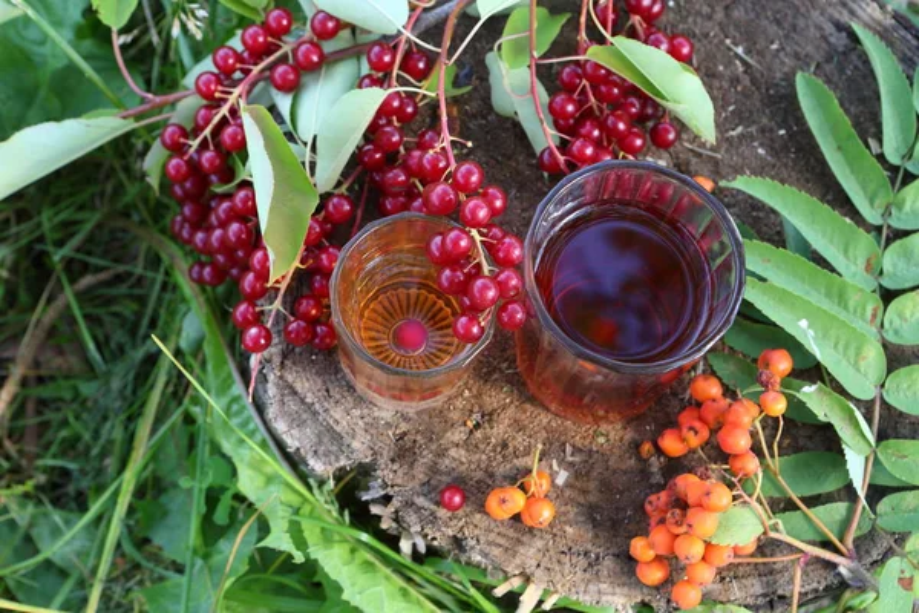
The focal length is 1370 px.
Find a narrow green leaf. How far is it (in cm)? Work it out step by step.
Pixel: (277, 189)
Edges: (261, 106), (293, 264)
Apparent size = sqrt((293 - 261)^2 + (264 - 106)^2) = 161 px
Real size ≈ 5.1 cm
Depth = focal length * real size / apparent size = 1370 * 5.1 / 161 = 43.4 cm
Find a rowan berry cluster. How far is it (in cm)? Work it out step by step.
Pixel: (697, 494)
Edges: (673, 598), (768, 350)
Apparent size = sqrt((768 - 673)^2 + (598 - 350)^2) = 266 px
Real size ≈ 9.1 cm
Depth = focal length * real size / apparent size = 1370 * 9.1 / 266 = 46.9 cm
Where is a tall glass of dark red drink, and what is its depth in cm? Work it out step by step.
Pixel: (624, 287)
Edges: (565, 416), (676, 173)
Apparent size = sqrt((676 - 565)^2 + (416 - 173)^2) = 267 px
Real size ≈ 9.4 cm
Depth = focal length * real size / apparent size = 1370 * 9.4 / 267 = 48.2 cm
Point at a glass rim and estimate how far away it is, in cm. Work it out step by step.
Pixel: (598, 356)
Edges: (524, 241), (740, 302)
Apparent size = sqrt((740 - 524)^2 + (302 - 241)^2) = 224 px
Real size ≈ 7.3 cm
Depth = focal length * real size / apparent size = 1370 * 7.3 / 224 = 44.6 cm
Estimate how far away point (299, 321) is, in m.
0.487
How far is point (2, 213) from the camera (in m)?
0.634
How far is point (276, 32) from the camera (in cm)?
49.9
